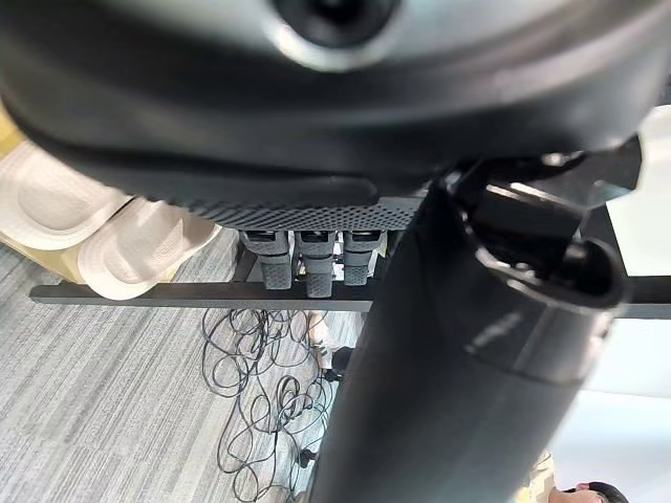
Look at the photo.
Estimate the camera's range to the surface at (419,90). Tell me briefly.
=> Depth: 4.3 centimetres.
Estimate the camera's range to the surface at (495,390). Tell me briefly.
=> Depth: 5.2 centimetres.
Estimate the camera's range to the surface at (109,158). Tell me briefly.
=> Depth: 5.1 centimetres.
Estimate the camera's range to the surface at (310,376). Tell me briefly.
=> Depth: 120.9 centimetres.
